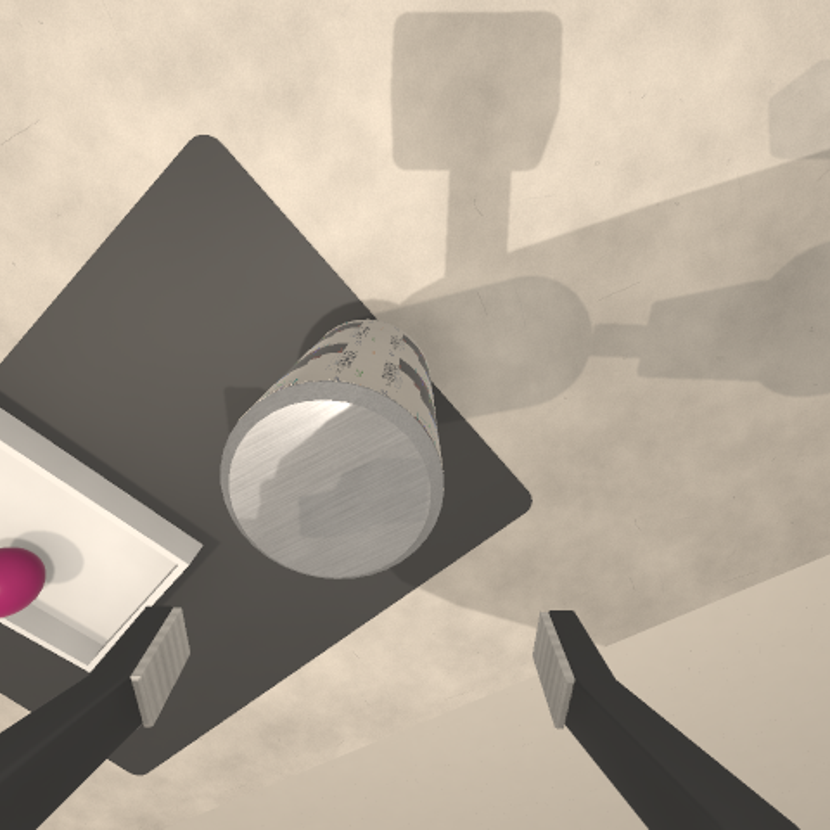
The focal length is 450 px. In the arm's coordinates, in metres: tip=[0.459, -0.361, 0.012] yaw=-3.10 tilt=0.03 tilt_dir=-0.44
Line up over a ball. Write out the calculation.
Ball: pixel (0, 583)
Where the gripper would land: (375, 537)
Gap right in the picture ≈ -0.214 m
Gap up in the picture ≈ -0.100 m
Picture right, in the arm's axes = (cos(yaw), sin(yaw)) = (cos(-3.10), sin(-3.10)) = (-0.999, -0.042)
Picture up, in the arm's axes = (-sin(yaw), cos(yaw)) = (0.042, -0.999)
Move = gap right × picture right + gap up × picture up = -0.214 × (-0.999, -0.042) + (-0.100) × (0.042, -0.999) = (0.210, 0.109) m
Target = tip + move = (0.459, -0.361) + (0.210, 0.109) = (0.669, -0.252) m
Distance to move = √(0.210² + 0.109²) = 0.237 m
Already lined up (within 0.02 m)? 0.237 ≥ 0.02, so no
